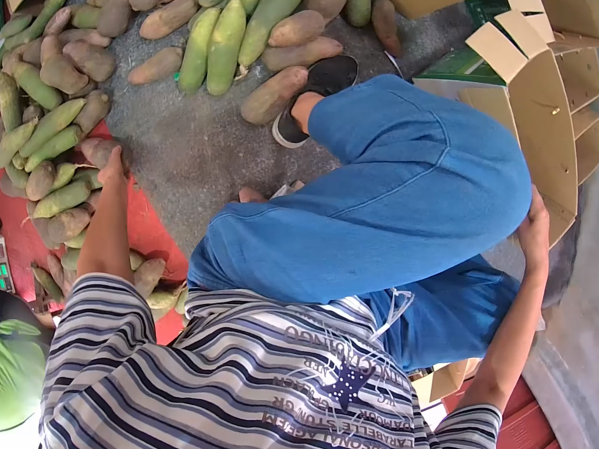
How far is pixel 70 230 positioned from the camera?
48.3 cm

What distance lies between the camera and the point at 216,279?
0.33 m

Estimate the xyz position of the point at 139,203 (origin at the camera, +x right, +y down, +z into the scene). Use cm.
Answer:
(-41.8, -5.6, 61.5)

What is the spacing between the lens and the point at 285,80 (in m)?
0.46

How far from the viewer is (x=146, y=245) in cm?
67.7

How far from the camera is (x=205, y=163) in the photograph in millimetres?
593

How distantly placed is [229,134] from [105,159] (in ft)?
0.96

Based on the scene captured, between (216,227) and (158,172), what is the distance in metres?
0.36

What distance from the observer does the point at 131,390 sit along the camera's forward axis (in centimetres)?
12.4

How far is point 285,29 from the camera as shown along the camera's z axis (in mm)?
369

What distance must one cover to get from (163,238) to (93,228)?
1.229ft

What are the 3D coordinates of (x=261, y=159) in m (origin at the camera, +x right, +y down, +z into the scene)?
(-0.086, -0.150, 0.602)

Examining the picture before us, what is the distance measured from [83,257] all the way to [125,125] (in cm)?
39.1

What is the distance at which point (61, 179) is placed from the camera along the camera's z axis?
0.45 meters

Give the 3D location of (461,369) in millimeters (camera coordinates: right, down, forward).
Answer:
(635, 561, 798)

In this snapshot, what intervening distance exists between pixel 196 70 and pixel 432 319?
63.3 cm

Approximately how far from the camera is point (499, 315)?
33.5cm

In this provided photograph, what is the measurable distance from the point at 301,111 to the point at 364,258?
0.33 metres
